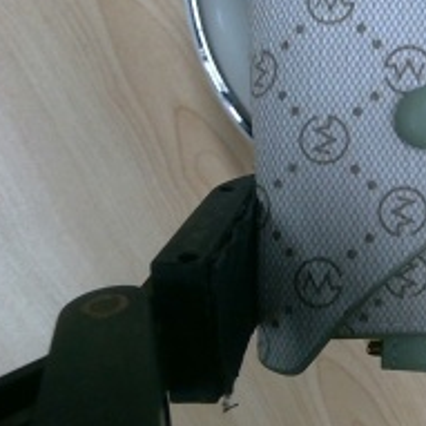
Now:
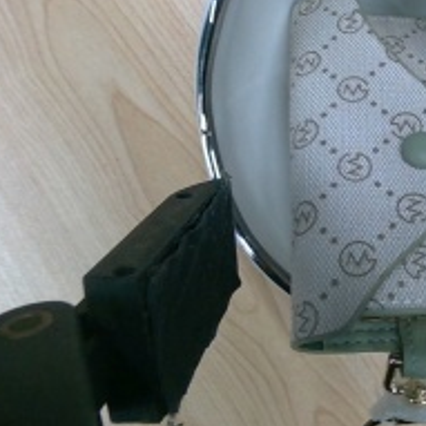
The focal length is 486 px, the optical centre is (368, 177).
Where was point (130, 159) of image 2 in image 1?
[111, 41]
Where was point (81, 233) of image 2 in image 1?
[60, 114]
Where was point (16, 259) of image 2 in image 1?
out of view
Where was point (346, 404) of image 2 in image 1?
hidden
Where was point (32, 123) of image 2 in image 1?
out of view
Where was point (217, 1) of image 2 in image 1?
out of view
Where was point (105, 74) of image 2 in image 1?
out of view
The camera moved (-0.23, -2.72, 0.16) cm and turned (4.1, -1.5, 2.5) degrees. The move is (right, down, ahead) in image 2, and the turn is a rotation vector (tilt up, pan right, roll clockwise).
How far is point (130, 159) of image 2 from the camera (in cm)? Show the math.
Match in image 1: (111, 41)
Lens distortion: small
Without the rotation = (111, 41) rotated by (-4.1, 1.5, -2.5) degrees = (126, 90)
Parallax in y = 90 - 159 = -69 px
Pixels from centre = 90 - 177 = -87 px
Depth = (focal length * move down - pixels from centre * move ahead) / parallax = (486 * (-2.72) - (-87) * 0.16) / (-69) = (-1321.92 - (-13.92)) / (-69) = -1308 / (-69) = 19.0 cm
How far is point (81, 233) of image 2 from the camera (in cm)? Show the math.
Match in image 1: (60, 114)
Lens distortion: small
Without the rotation = (60, 114) rotated by (-4.1, 1.5, -2.5) degrees = (78, 163)
Parallax in y = 163 - 233 = -70 px
Pixels from centre = 163 - 177 = -14 px
Depth = (focal length * move down - pixels from centre * move ahead) / parallax = (486 * (-2.72) - (-14) * 0.16) / (-70) = (-1321.92 - (-2.24)) / (-70) = -1319.68 / (-70) = 18.9 cm
